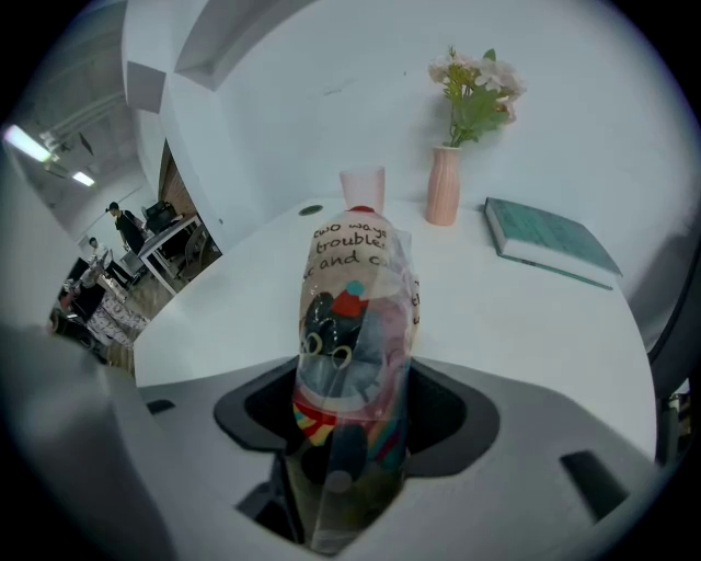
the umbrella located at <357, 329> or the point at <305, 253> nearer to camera the umbrella located at <357, 329>
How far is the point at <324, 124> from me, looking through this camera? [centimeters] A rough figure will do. 33 cm
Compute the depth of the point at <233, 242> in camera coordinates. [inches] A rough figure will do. 27 in
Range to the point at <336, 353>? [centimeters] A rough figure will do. 8 cm
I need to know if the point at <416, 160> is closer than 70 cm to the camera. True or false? true
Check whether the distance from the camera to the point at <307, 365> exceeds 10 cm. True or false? false
